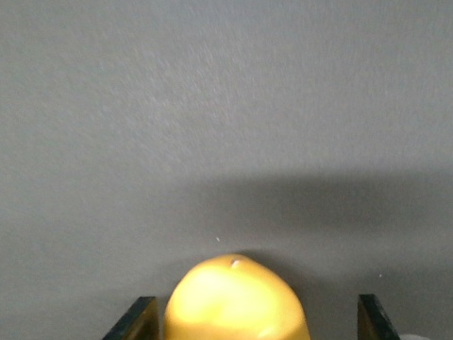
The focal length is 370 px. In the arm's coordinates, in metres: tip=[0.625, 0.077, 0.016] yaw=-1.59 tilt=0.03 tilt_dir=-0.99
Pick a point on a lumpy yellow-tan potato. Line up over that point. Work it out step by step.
Lumpy yellow-tan potato: at (237, 335)
Where the gripper would land: (259, 321)
Gap right in the image ≈ -0.008 m
Gap up in the image ≈ 0.006 m (measured parallel to the ground, though from here the point appears below the landing spot)
Image right, in the arm's axes = (cos(yaw), sin(yaw)) = (cos(-1.59), sin(-1.59)) = (-0.019, -1.000)
Image up, in the arm's axes = (-sin(yaw), cos(yaw)) = (1.000, -0.019)
Move = gap right × image right + gap up × image up = -0.008 × (-0.019, -1.000) + 0.006 × (1.000, -0.019) = (0.006, 0.008) m
New position = tip + move = (0.625, 0.077) + (0.006, 0.008) = (0.631, 0.085) m
Length of the move = √(0.006² + 0.008²) = 0.010 m
Lined up to begin with (within 0.02 m)? 0.010 < 0.02, so yes
